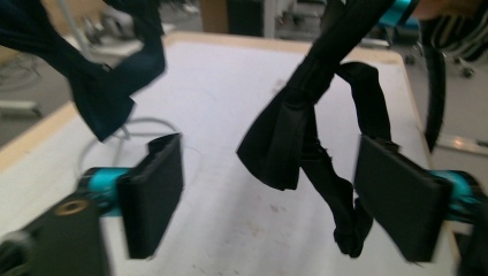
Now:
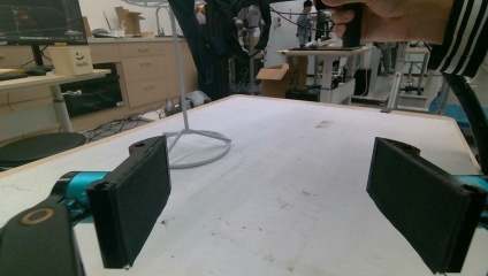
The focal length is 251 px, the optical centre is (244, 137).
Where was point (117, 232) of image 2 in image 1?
on the gripper
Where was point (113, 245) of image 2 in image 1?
on the gripper
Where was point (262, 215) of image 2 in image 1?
[236, 251]
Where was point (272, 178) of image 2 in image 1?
[237, 191]
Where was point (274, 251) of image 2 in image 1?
out of view
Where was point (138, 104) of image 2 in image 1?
hidden
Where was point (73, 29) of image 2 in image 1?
out of view
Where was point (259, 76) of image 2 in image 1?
out of view
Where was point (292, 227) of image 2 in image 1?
[267, 263]
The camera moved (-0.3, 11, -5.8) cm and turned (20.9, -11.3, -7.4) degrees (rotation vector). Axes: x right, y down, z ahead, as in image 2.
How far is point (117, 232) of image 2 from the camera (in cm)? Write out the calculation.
Same point in image 1: it moves with the camera, so can't triangulate
Estimated depth ~ 6.1 cm
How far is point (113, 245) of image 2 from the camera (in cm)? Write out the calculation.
Same point in image 1: it moves with the camera, so can't triangulate
Estimated depth ~ 6.1 cm
